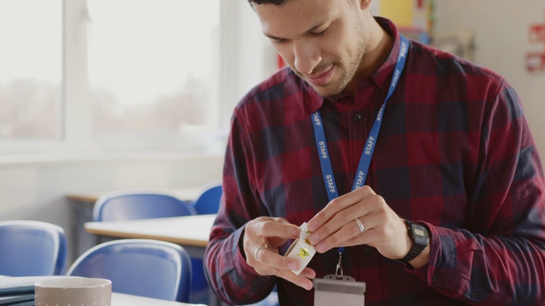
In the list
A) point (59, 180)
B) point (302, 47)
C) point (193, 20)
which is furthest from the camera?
point (193, 20)

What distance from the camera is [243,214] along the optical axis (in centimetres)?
175

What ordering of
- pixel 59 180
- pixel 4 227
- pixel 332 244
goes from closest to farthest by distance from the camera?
pixel 332 244
pixel 4 227
pixel 59 180

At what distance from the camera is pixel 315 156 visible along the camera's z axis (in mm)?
1658

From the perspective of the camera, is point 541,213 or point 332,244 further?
point 541,213

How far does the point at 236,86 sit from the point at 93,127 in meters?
0.99

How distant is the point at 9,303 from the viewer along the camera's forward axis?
1.32 metres

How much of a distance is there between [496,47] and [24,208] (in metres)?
3.08

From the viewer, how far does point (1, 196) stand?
165 inches

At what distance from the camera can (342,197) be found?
1.25m

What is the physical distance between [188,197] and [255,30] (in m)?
1.44

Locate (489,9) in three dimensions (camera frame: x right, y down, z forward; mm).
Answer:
(1408, -932, 5567)

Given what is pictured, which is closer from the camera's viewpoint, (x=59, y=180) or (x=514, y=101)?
(x=514, y=101)

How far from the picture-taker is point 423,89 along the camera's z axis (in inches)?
64.0

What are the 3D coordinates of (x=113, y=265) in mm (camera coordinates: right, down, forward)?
(-361, 255, 1978)

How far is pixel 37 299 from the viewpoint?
3.85 ft

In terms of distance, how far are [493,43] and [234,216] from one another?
415cm

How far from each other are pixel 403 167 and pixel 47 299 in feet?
2.31

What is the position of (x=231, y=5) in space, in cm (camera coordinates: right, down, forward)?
(-26, -92, 538)

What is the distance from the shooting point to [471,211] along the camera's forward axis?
1577 mm

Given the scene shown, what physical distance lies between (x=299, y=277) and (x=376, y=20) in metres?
0.62

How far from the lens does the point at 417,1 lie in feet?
19.0
